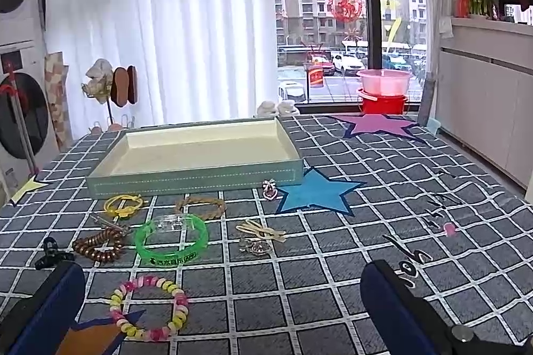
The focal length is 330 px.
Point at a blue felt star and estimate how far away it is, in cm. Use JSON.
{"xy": [319, 192], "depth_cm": 39.5}
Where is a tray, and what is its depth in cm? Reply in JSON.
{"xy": [231, 154], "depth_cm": 52.8}
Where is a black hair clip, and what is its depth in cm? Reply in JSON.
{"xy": [48, 245], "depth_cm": 30.4}
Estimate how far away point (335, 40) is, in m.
2.079
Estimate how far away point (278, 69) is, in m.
2.154
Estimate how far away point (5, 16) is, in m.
1.371
